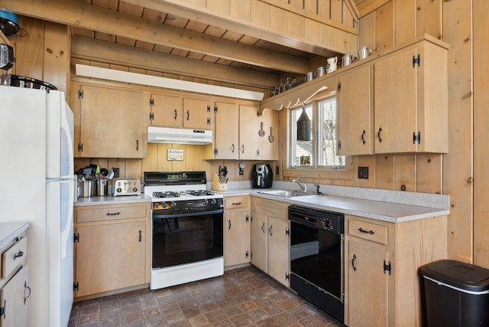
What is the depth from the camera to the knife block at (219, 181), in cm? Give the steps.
Opposite edges: (218, 172), (218, 191)
True size parallel to the image plane ≈ 25.1 cm
Size in the image = 191 - 172 = 19 px
Focal length ≈ 270 px
Distance = focal length · true size / size in the image = 270 · 25.1 / 19 = 356.7 cm
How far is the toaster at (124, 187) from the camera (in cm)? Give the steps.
Opposite edges: (112, 187), (140, 186)
True size parallel to the image plane ≈ 31.2 cm
Size in the image = √((140 - 112)² + (187 - 186)²) = 28 px
Distance = focal length · true size / size in the image = 270 · 31.2 / 28 = 300.9 cm
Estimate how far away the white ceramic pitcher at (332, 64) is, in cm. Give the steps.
Opposite edges: (331, 57), (331, 72)
True size parallel to the image plane ≈ 15.3 cm
Size in the image = 72 - 57 = 15 px
Distance = focal length · true size / size in the image = 270 · 15.3 / 15 = 275.4 cm
